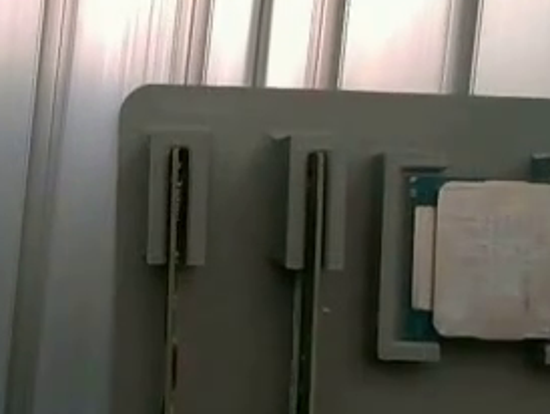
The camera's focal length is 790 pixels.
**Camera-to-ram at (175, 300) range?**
208 mm

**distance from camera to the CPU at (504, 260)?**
226 mm

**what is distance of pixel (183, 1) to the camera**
233 mm

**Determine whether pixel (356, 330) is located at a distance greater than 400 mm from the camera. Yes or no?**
No

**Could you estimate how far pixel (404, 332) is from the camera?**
225 mm

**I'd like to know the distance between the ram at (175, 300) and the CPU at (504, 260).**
91 mm

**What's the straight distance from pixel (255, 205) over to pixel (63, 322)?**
66 mm

